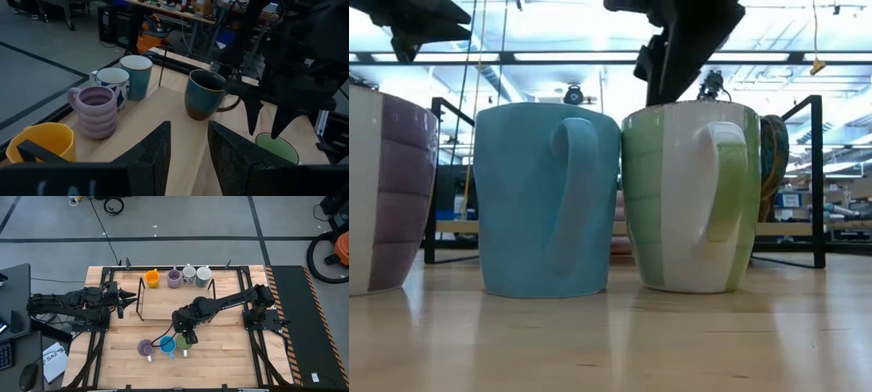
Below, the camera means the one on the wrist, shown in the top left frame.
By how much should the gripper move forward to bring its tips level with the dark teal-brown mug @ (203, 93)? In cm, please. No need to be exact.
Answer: Roughly 30 centimeters.
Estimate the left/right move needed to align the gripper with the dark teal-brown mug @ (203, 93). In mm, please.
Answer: Right: 54 millimeters.
